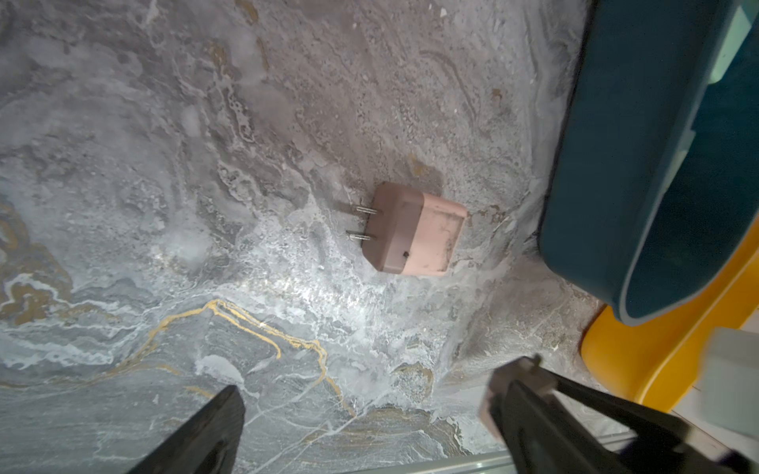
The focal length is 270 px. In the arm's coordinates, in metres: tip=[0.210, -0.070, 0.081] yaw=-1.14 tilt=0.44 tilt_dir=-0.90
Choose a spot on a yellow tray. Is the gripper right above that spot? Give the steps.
Yellow tray: at (641, 361)
Spot straight below the gripper: (325, 293)
Gap right in the image ≈ 0.278 m
Gap up in the image ≈ -0.106 m
Image right, in the arm's axes = (cos(yaw), sin(yaw)) = (cos(-1.14), sin(-1.14)) = (0.418, -0.909)
Image up, in the arm's axes = (-sin(yaw), cos(yaw)) = (0.909, 0.418)
Move = gap right × image right + gap up × image up = 0.278 × (0.418, -0.909) + (-0.106) × (0.909, 0.418) = (0.020, -0.297) m
New position = tip + move = (0.210, -0.070) + (0.020, -0.297) = (0.230, -0.367) m
Distance to move = √(0.020² + (-0.297)²) = 0.298 m
Lined up (within 0.02 m)? 0.298 ≥ 0.02, so no
